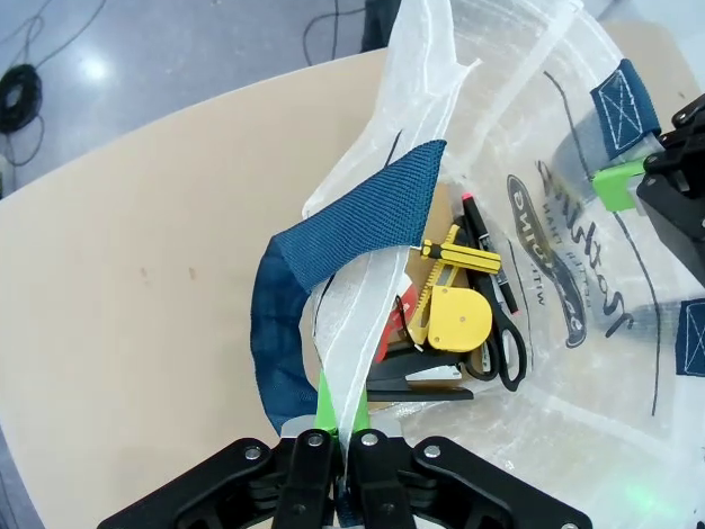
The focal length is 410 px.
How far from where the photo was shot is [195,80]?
1387 mm

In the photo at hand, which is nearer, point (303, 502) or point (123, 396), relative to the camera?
point (303, 502)

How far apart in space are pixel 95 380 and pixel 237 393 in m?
0.18

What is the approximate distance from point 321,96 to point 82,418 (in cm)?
47.2

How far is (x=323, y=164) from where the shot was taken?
42.5 cm

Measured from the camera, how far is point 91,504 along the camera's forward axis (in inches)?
15.02

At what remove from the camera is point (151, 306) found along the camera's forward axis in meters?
0.41

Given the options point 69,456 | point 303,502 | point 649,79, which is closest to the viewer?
point 303,502

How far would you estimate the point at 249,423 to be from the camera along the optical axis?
15.86 inches

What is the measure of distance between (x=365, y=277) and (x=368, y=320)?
0.01m

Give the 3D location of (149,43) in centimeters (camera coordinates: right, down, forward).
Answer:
(-84.9, -93.8, 139.6)

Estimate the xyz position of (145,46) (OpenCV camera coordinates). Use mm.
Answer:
(-862, -922, 1395)

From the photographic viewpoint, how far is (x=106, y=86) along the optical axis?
137.9 centimetres

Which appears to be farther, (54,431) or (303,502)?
(54,431)

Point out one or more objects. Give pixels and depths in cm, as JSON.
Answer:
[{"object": "yellow tape measure", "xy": [460, 319], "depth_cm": 34.6}]

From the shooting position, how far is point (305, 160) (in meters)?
0.42

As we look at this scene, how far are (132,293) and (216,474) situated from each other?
381 millimetres

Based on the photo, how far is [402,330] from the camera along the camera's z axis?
0.38 meters
